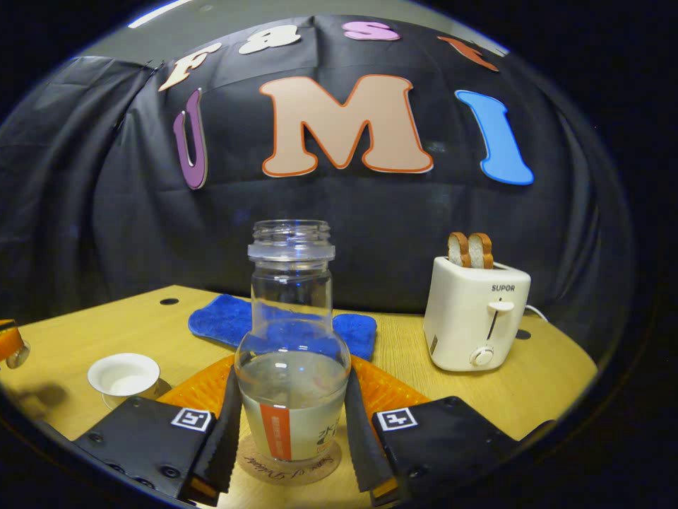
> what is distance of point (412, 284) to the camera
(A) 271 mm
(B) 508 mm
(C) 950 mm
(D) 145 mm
B
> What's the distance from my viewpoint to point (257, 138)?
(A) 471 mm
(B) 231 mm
A
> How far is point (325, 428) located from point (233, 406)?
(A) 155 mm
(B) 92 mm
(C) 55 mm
C
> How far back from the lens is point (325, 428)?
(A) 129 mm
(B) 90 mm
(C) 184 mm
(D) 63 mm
B
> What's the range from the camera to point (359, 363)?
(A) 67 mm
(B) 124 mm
B
